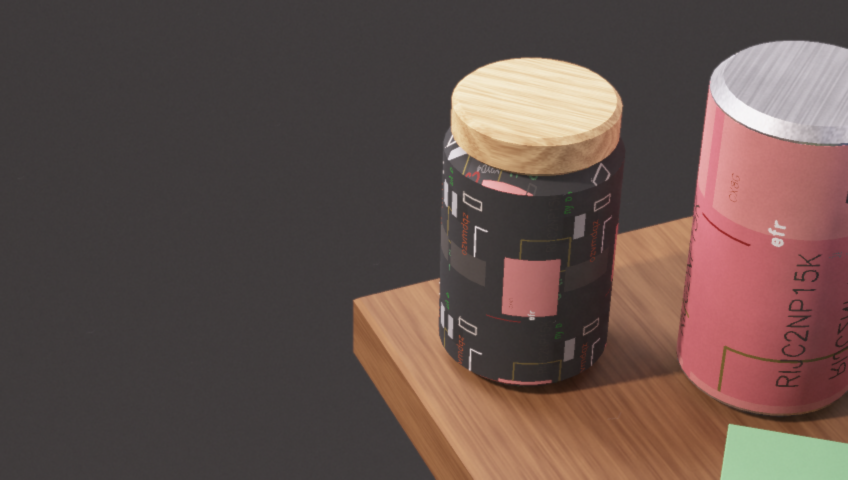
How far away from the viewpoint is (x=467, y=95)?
0.60 meters

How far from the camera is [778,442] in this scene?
0.56 metres

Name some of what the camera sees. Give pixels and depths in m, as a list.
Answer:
- jar (529, 220): 0.588 m

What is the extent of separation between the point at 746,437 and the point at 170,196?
4.609 feet

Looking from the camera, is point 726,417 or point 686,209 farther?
point 686,209

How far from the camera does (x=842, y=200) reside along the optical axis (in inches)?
22.39

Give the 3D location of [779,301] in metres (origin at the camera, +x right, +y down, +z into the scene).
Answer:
(0.121, 0.021, 0.592)

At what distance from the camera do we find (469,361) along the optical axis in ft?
2.08

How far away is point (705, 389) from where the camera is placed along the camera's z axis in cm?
62.9

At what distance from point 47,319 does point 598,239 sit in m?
1.20

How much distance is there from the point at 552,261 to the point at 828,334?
0.327 feet

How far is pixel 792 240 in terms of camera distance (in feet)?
1.89

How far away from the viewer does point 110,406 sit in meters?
1.61

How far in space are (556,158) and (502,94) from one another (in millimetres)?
35

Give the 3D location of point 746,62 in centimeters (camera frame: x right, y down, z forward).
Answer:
(11.0, -6.0, 59.0)

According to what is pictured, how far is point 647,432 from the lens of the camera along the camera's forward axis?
24.31 inches

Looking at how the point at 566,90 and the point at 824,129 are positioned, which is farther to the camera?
the point at 566,90

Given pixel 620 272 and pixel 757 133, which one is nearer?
pixel 757 133
